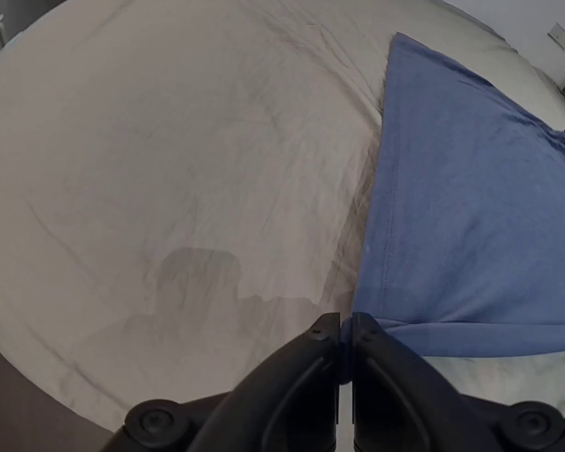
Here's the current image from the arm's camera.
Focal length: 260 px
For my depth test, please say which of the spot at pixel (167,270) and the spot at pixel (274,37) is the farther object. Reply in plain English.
That's the spot at pixel (274,37).
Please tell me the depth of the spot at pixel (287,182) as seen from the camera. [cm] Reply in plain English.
I'd estimate 20.9cm.
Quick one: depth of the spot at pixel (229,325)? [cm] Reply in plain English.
I'd say 16.1cm.
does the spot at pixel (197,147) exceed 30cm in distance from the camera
No
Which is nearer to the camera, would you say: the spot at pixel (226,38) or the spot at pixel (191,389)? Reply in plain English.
Pretty sure it's the spot at pixel (191,389).
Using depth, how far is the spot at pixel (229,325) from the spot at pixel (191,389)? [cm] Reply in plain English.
5.0cm
